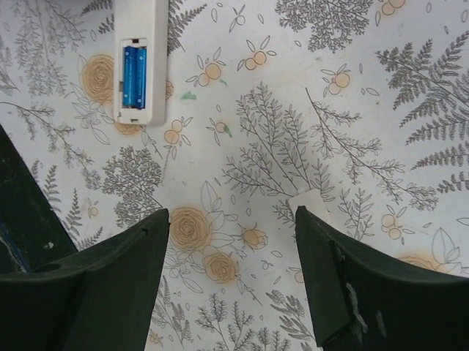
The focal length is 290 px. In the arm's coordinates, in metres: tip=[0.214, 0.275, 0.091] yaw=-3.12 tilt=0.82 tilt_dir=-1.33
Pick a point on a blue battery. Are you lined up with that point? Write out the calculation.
Blue battery: at (142, 51)
Going straight down, the gripper lands at: (255, 195)
Gap right in the image ~ -0.081 m
Gap up in the image ~ 0.107 m
Image right, in the arm's axes = (cos(yaw), sin(yaw)) = (cos(-3.12), sin(-3.12)) = (-1.000, -0.022)
Image up, in the arm's axes = (-sin(yaw), cos(yaw)) = (0.022, -1.000)
Move = gap right * image right + gap up * image up = -0.081 * (-1.000, -0.022) + 0.107 * (0.022, -1.000) = (0.083, -0.105) m
Goal = tip + move = (0.214, 0.275) + (0.083, -0.105) = (0.297, 0.170) m
Length of the move = sqrt(0.083**2 + (-0.105)**2) = 0.134 m
Lined up (within 0.02 m)? 0.134 >= 0.02, so no
